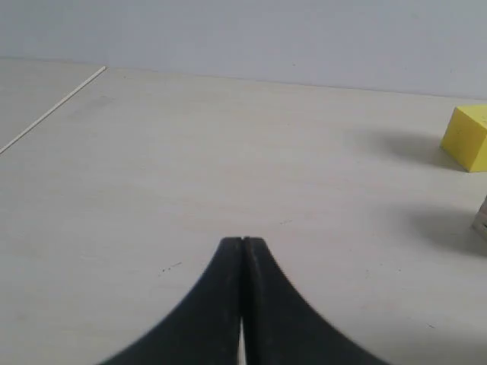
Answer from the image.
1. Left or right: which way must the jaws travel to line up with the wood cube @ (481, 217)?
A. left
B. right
B
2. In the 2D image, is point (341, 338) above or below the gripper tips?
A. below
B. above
A
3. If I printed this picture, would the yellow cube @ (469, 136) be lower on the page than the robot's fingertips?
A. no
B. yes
A
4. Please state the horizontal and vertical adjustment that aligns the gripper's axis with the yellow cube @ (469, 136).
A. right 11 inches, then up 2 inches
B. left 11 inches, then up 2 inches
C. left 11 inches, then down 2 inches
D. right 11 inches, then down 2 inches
D
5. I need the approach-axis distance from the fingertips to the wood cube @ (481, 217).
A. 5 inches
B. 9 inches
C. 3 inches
B
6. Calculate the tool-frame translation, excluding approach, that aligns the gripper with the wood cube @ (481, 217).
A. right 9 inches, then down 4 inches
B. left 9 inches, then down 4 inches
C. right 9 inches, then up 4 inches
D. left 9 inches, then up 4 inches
A
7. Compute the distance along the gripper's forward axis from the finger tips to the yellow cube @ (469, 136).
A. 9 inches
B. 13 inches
B
